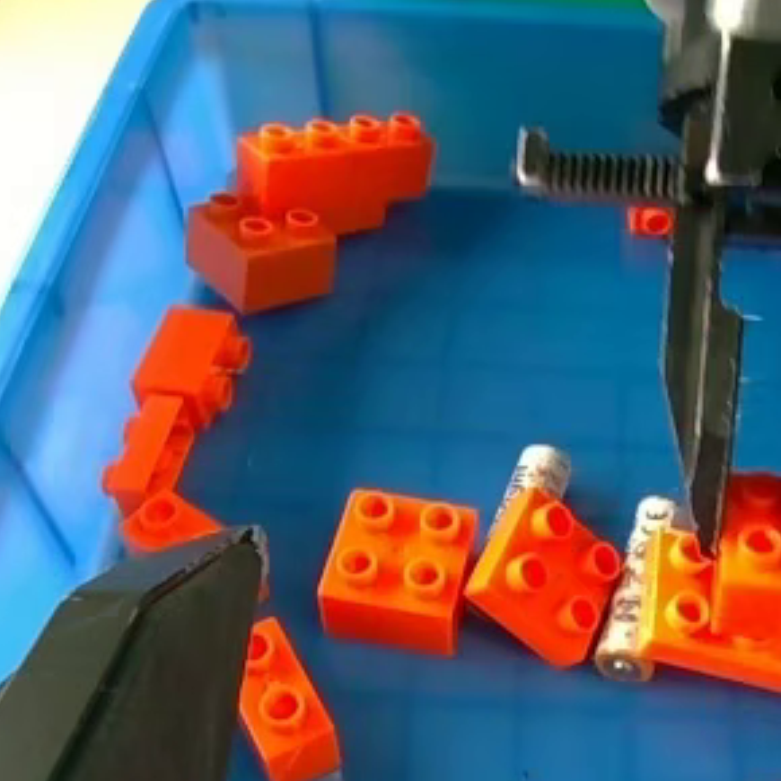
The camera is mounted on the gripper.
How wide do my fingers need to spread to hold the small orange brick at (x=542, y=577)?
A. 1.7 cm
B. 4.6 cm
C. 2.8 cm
C
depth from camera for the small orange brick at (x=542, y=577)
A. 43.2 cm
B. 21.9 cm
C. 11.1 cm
B
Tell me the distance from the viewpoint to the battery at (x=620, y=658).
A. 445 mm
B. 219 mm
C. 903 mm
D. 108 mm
B
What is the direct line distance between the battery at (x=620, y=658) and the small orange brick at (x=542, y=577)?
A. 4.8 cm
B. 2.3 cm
B
